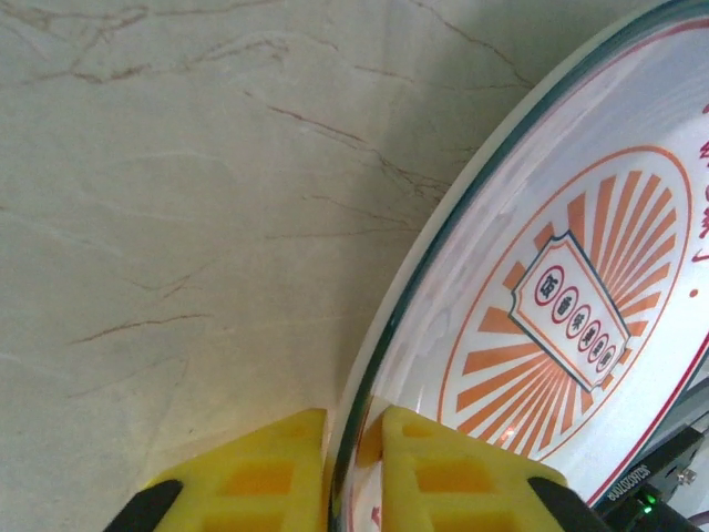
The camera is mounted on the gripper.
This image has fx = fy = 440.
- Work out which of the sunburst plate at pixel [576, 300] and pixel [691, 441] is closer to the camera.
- The sunburst plate at pixel [576, 300] is closer to the camera.
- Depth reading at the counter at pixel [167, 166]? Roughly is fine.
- 6cm from the camera.
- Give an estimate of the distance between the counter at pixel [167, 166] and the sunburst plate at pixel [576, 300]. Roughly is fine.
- Straight line: 11cm.
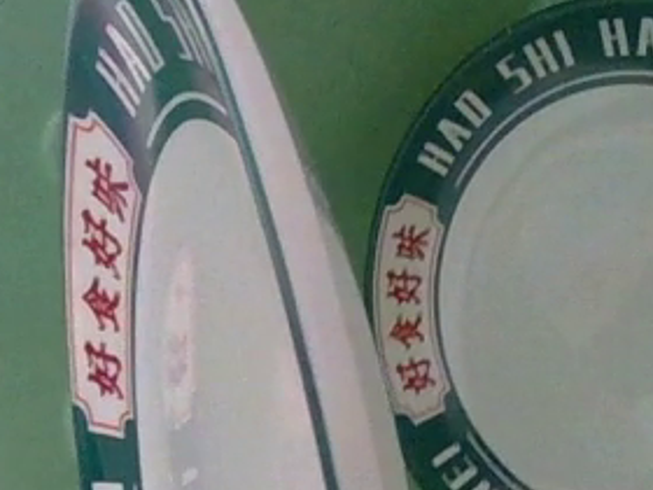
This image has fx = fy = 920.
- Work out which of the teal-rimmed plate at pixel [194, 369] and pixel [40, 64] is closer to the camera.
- The teal-rimmed plate at pixel [194, 369] is closer to the camera.
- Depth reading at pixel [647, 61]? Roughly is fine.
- 25cm from the camera.
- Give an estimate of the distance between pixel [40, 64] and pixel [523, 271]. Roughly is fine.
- Straight line: 15cm.
